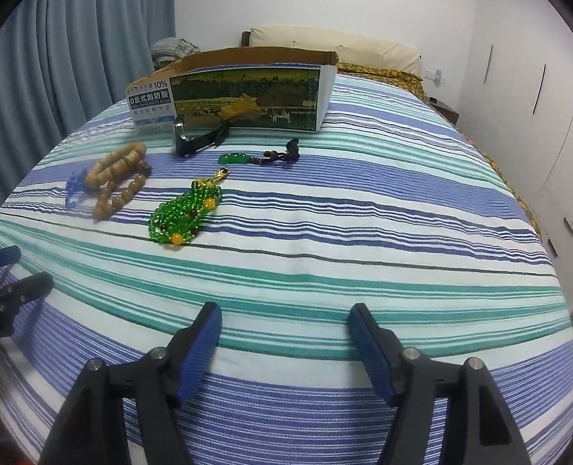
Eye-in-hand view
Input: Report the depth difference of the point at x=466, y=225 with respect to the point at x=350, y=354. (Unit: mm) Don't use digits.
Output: Sixty-four millimetres
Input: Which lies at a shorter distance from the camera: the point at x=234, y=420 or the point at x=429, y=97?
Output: The point at x=234, y=420
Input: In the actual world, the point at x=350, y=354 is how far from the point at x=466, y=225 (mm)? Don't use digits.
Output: One hundred fifty-nine millimetres
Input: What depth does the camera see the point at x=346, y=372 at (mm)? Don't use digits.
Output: Ninety-six millimetres
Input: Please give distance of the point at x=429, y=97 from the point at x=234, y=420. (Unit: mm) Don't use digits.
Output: Two thousand eight hundred seventy-three millimetres
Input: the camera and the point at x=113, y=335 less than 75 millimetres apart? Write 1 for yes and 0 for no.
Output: 0
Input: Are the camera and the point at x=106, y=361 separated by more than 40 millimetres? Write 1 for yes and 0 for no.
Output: 1
